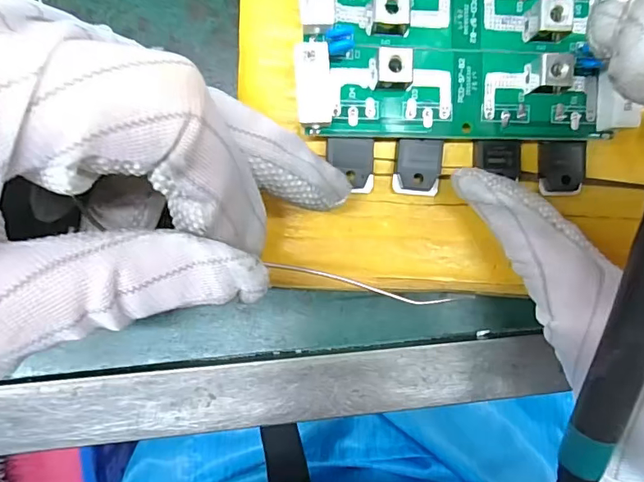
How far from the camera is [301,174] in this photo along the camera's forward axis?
133 millimetres

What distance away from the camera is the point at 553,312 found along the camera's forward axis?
0.140m

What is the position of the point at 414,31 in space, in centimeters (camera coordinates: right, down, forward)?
(3.0, -6.5, 14.9)

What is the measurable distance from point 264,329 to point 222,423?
0.120 ft

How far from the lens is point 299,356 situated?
177mm

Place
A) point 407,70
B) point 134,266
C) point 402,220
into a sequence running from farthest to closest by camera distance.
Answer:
point 402,220, point 407,70, point 134,266

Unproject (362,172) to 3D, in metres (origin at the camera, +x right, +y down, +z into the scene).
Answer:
(0.014, -0.022, 0.155)

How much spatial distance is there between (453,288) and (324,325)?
0.050 m

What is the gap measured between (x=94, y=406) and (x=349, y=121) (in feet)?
0.430

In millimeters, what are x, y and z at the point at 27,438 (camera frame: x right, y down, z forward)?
(-100, 69, 170)

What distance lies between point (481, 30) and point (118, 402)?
17.5 centimetres

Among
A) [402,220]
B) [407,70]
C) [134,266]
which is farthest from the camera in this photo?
[402,220]

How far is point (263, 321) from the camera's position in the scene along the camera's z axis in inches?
6.93

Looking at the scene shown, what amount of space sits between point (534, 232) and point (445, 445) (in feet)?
0.642

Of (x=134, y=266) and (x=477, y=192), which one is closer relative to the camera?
(x=134, y=266)

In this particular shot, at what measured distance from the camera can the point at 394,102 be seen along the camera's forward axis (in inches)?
5.91

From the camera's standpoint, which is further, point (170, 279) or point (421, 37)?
point (421, 37)

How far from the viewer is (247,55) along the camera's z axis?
164mm

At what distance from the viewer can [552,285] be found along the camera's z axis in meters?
0.138

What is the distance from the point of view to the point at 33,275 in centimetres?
9.7

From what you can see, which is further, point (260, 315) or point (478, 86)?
point (260, 315)

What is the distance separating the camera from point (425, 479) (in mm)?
293

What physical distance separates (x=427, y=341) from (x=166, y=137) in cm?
12.7
